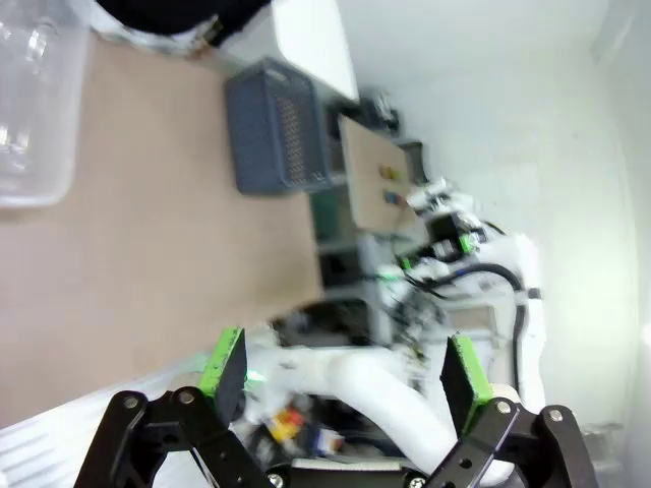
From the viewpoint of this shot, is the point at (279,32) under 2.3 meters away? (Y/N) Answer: Y.
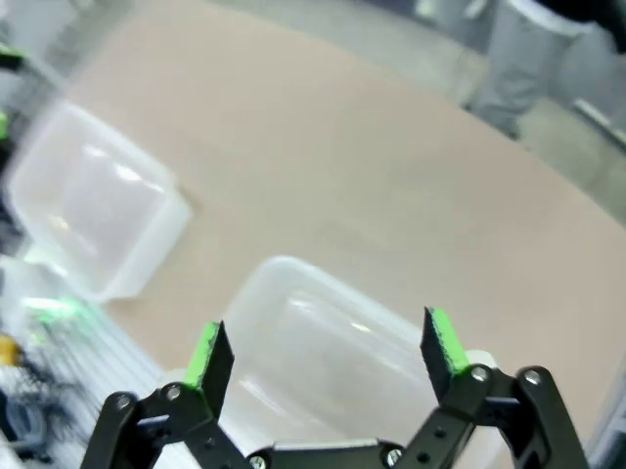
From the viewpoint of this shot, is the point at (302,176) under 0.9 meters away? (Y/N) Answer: Y.
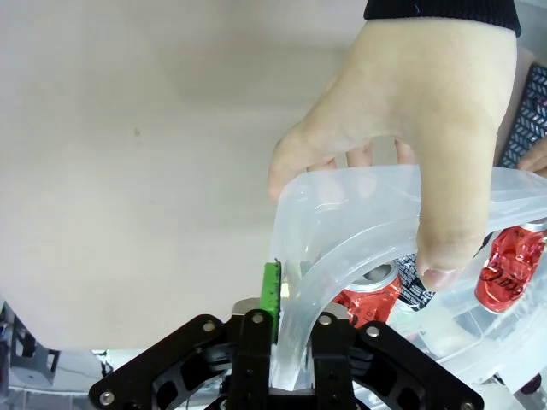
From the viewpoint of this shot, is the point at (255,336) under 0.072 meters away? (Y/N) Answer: N.
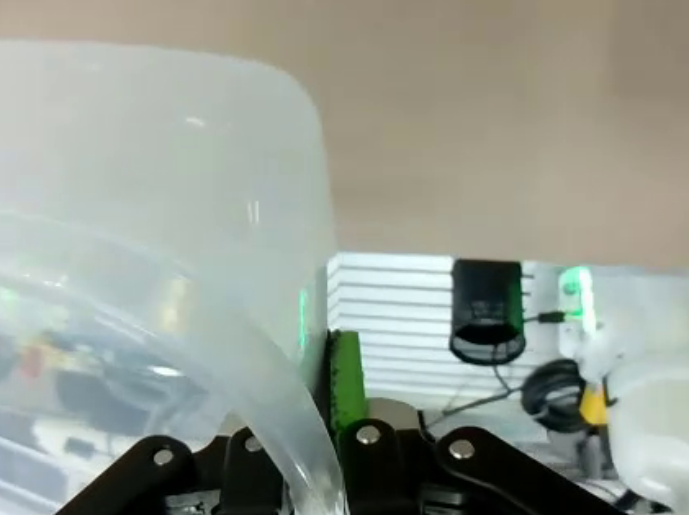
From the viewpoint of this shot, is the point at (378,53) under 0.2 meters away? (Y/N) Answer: N.
